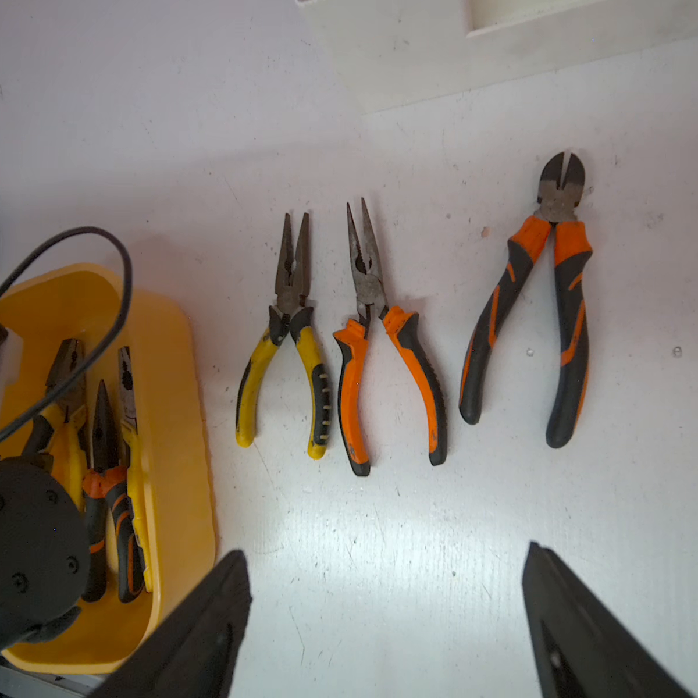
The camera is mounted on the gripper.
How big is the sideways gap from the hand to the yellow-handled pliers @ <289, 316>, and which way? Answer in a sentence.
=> The lateral offset of the yellow-handled pliers @ <289, 316> from the gripper fingertips is 3.1 inches to the left.
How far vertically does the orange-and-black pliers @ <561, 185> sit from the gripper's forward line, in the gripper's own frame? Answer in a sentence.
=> In the end effector's frame, the orange-and-black pliers @ <561, 185>'s up/down displacement from the approach line is 2.6 inches up.
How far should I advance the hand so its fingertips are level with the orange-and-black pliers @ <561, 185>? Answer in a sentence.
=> The along-axis distance from the fingertips to the orange-and-black pliers @ <561, 185> works out to 7.4 inches.
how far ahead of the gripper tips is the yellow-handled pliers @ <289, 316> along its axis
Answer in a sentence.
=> Measured along the approach axis, the fingertips are short of the yellow-handled pliers @ <289, 316> by 7.9 inches.
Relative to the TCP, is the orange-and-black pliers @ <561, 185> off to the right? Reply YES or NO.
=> YES
